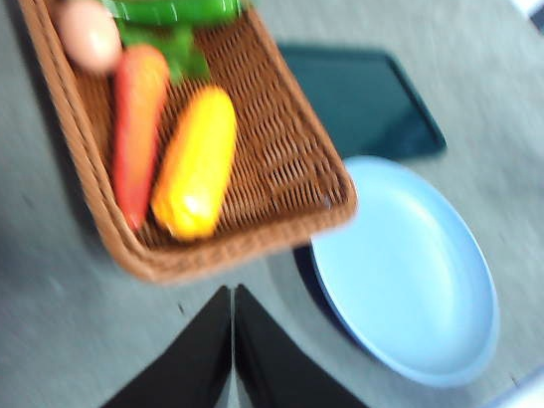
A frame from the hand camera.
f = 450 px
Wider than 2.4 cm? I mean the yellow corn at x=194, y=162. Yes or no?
yes
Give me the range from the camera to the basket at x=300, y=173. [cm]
36.8 cm
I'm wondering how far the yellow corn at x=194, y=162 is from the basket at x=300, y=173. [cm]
10.4 cm
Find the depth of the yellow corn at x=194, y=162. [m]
0.303 m
